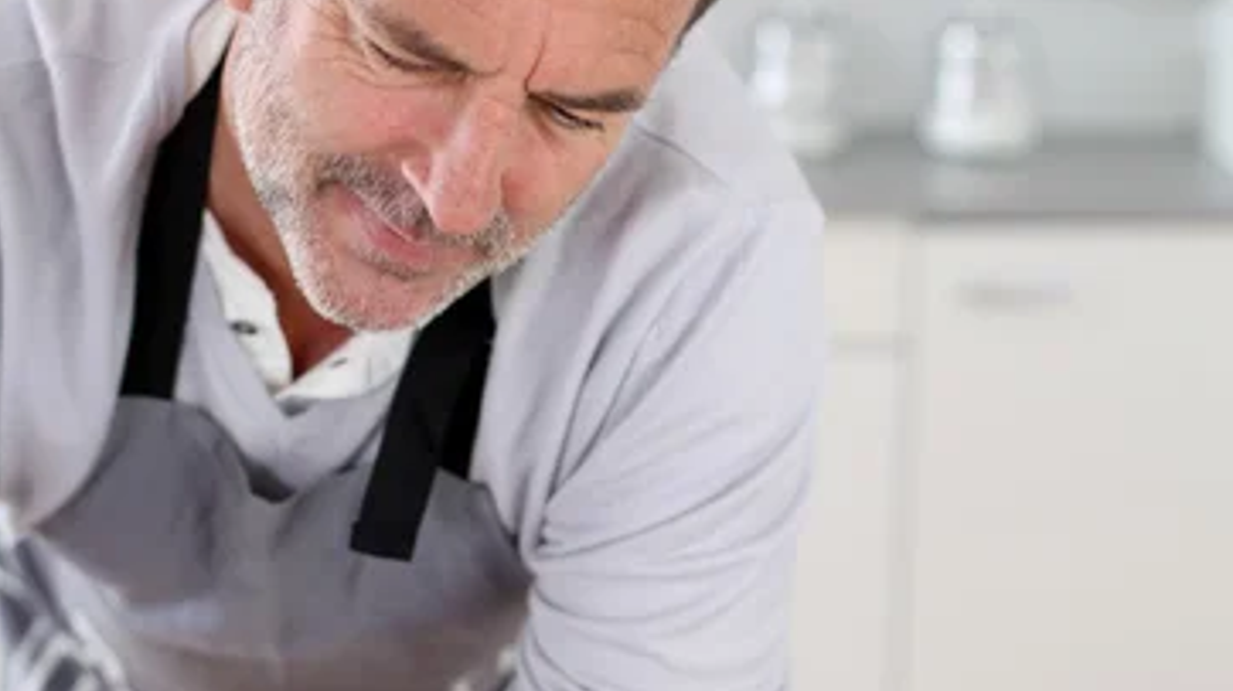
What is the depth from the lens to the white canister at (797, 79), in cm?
347.3
